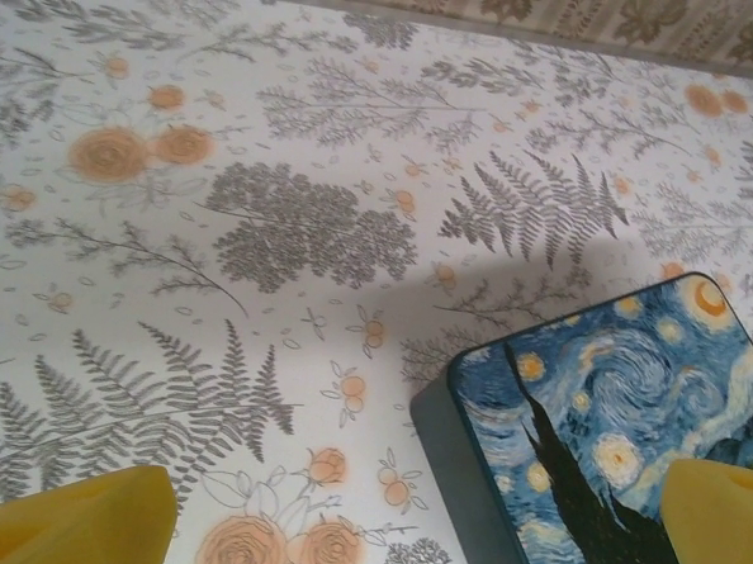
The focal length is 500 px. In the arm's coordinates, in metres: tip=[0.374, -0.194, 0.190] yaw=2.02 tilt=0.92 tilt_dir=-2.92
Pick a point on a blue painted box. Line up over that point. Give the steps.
Blue painted box: pixel (553, 427)
Going straight down, the gripper lands at: (321, 518)
Error right in the image ≈ 0.089 m
Error up in the image ≈ 0.034 m
Image right, in the arm's axes = (cos(yaw), sin(yaw)) = (cos(2.02), sin(2.02)) = (-0.434, 0.901)
Image up, in the arm's axes = (-sin(yaw), cos(yaw)) = (-0.901, -0.434)
Move = error right × image right + error up × image up = 0.089 × (-0.434, 0.901) + 0.034 × (-0.901, -0.434) = (-0.069, 0.065) m
Target = tip + move = (0.374, -0.194) + (-0.069, 0.065) = (0.305, -0.129) m
Distance to move = √((-0.069)² + 0.065²) = 0.095 m
Lined up already (within 0.02 m)? 0.095 ≥ 0.02, so no
